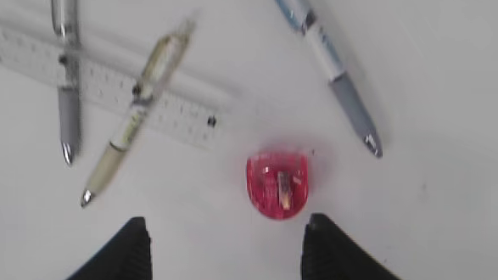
Euclidean distance to the sharpener @ (x=279, y=184) from fingertips	132 millimetres
